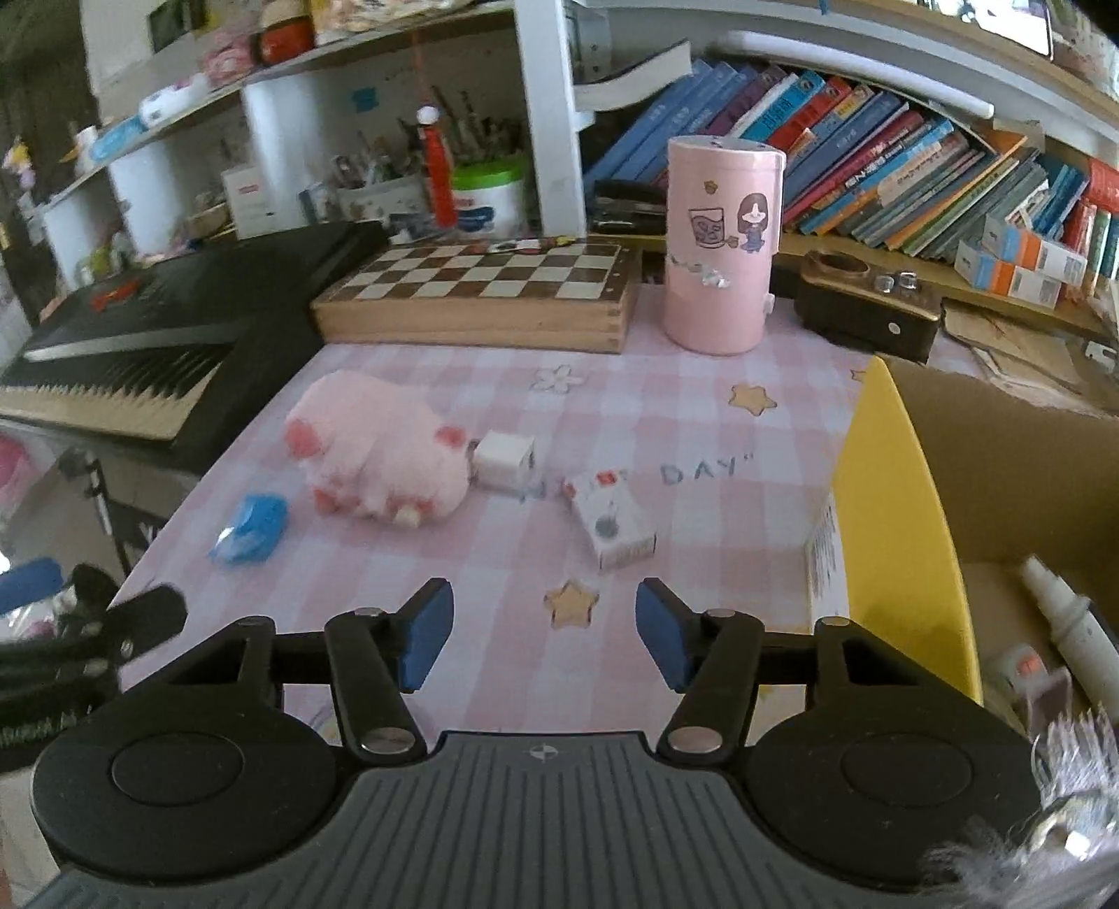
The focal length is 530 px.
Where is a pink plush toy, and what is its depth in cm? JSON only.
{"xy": [375, 452], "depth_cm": 25.5}
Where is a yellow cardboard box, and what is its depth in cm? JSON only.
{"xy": [957, 477], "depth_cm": 18.6}
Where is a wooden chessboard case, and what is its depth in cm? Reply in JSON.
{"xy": [561, 295], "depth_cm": 38.1}
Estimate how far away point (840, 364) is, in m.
0.36
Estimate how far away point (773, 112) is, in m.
0.40
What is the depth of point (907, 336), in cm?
34.5
